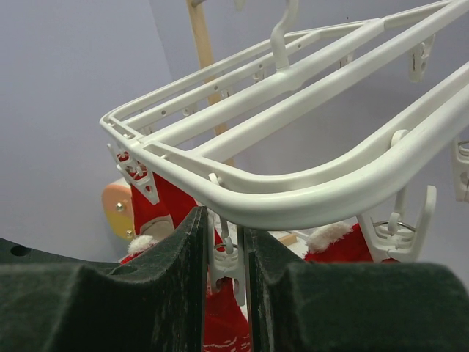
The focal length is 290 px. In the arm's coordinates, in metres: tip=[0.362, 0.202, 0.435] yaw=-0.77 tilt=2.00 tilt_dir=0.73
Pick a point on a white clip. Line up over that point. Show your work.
White clip: pixel (225, 264)
Spot straight below the gripper: (225, 215)
Gap right in the image ≈ -0.002 m
Gap up in the image ≈ -0.018 m
Image right, in the arm's axes = (cos(yaw), sin(yaw)) = (cos(-0.77), sin(-0.77)) = (0.718, -0.696)
Image up, in the arm's axes = (-sin(yaw), cos(yaw)) = (0.696, 0.718)
Move = gap right × image right + gap up × image up = -0.002 × (0.718, -0.696) + (-0.018) × (0.696, 0.718) = (-0.014, -0.012) m
New position = tip + move = (0.362, 0.202) + (-0.014, -0.012) = (0.348, 0.190) m
Distance to move = √((-0.014)² + (-0.012)²) = 0.018 m
Lined up before the move (within 0.02 m)? 0.018 < 0.02, so yes
